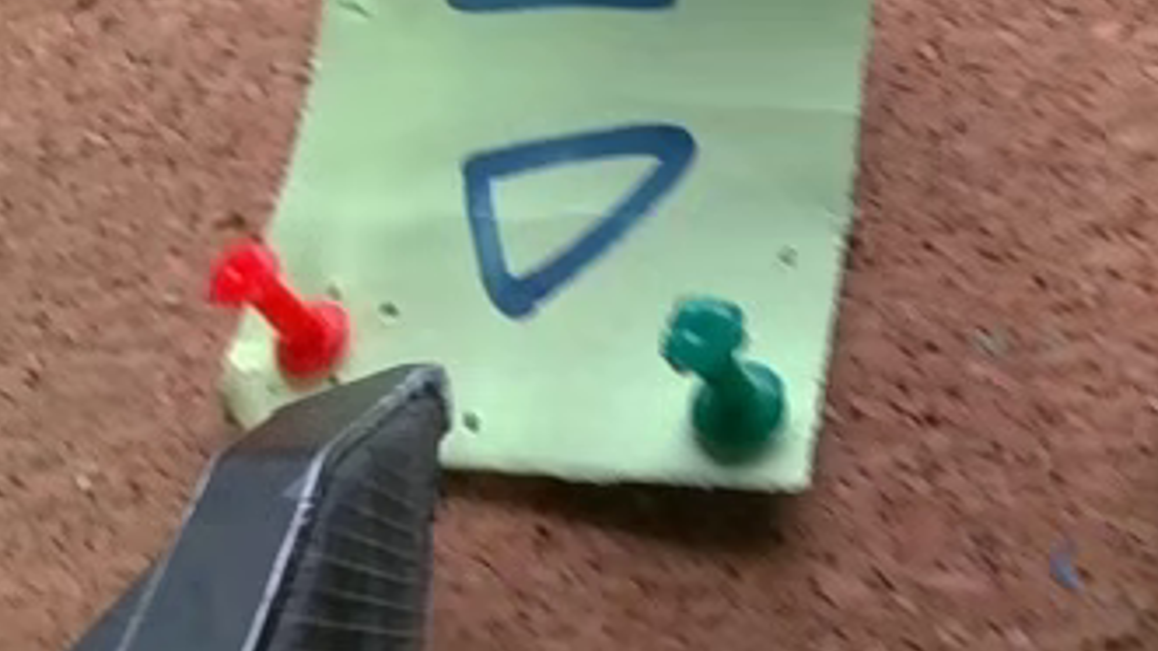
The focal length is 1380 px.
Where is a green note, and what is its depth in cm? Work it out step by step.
Position in the image: (606, 50)
Edges: (321, 0), (861, 84)
Size in the image = sqrt((861 - 321)**2 + (84 - 0)**2) = 546 px
True size ~ 5.2 cm
Distance from the camera = focal length * true size / size in the image = 1380 * 5.2 / 546 = 13.1 cm
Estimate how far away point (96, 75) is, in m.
0.133
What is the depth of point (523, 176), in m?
0.121
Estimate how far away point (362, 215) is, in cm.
12.1
